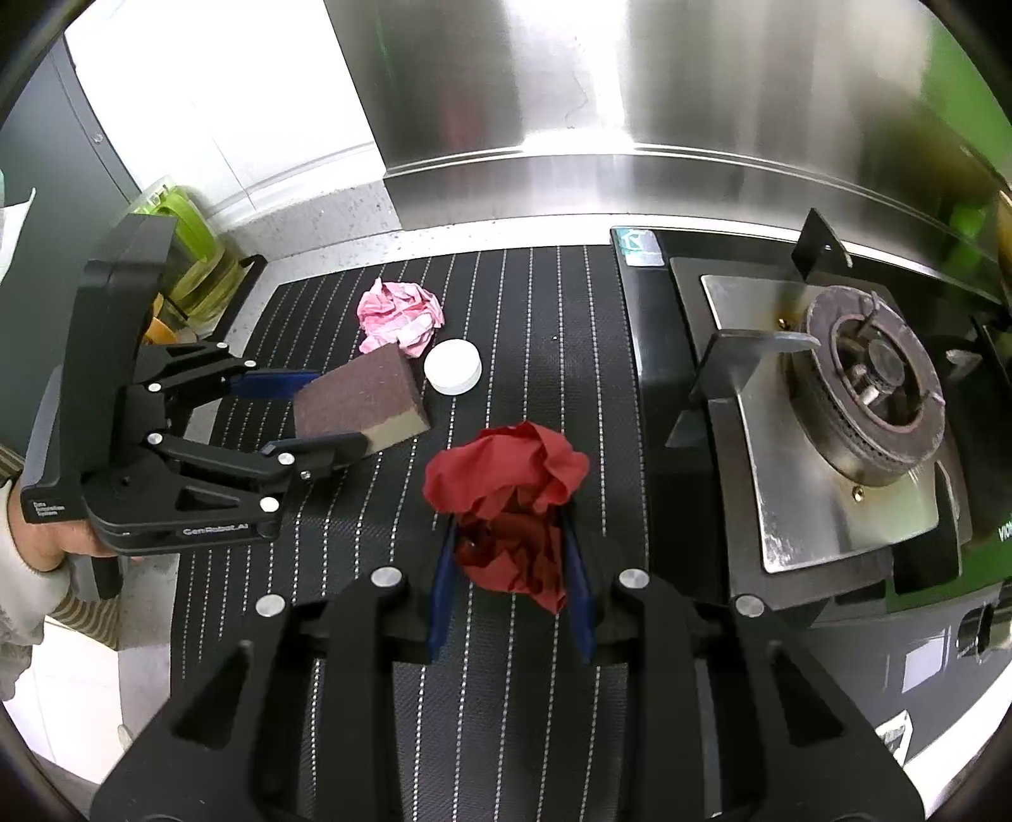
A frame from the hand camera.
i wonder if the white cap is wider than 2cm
Yep.
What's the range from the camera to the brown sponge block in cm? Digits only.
19
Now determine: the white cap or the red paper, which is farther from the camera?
white cap
